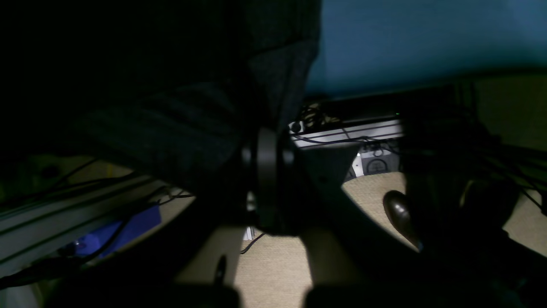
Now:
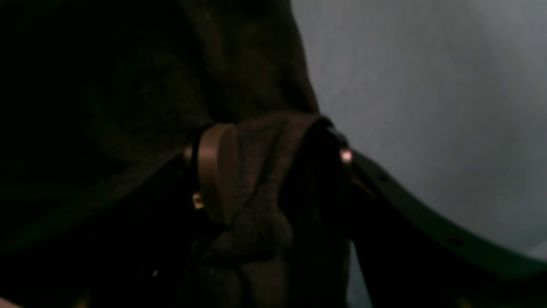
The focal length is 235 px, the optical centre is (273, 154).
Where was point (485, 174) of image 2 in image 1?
out of view
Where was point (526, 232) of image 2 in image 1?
out of view
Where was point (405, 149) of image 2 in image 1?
out of view
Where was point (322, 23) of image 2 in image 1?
out of view
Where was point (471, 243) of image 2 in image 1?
on the gripper
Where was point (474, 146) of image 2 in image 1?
out of view
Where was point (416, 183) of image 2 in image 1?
out of view
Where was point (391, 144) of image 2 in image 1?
out of view
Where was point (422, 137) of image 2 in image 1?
out of view
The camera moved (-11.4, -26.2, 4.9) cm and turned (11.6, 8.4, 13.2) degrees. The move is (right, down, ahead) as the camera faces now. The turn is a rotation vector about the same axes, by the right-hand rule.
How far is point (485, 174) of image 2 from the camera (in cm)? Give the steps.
In image 1: out of view, so can't triangulate
Depth ≈ 13.6 cm
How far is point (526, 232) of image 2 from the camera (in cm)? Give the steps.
In image 1: out of view, so can't triangulate
Depth ≈ 13.3 cm
